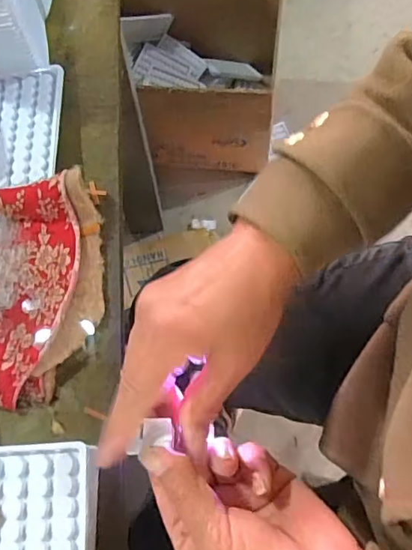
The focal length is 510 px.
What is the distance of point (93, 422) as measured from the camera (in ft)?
1.18

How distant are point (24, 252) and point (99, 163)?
9.8cm

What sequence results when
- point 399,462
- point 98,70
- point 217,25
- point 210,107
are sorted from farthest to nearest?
point 217,25 > point 210,107 > point 98,70 > point 399,462

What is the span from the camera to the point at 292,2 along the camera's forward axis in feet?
4.73

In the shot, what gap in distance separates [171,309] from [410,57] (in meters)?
0.22

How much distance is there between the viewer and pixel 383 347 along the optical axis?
1.301 feet

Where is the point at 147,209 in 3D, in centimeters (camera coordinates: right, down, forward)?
(-13.5, -15.0, 113.1)

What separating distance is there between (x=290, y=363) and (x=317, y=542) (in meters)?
0.21

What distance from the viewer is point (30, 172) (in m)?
0.40

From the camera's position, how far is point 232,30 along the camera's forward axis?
108.9 centimetres

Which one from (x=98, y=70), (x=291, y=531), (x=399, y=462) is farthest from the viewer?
(x=98, y=70)

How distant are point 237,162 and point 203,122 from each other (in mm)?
170

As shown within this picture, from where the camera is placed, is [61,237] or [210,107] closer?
[61,237]

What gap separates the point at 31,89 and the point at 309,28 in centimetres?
116.9

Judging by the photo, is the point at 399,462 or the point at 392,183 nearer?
the point at 399,462

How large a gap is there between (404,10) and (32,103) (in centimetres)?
134.6

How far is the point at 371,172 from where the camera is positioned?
30.0cm

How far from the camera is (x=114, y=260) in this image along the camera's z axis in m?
0.40

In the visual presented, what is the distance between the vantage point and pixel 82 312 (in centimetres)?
37.1

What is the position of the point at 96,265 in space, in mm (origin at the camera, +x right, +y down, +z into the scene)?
(-85, -8, 388)

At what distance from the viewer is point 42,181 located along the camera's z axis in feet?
1.26

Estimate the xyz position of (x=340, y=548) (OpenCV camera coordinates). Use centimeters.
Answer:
(6.6, 13.5, 27.8)
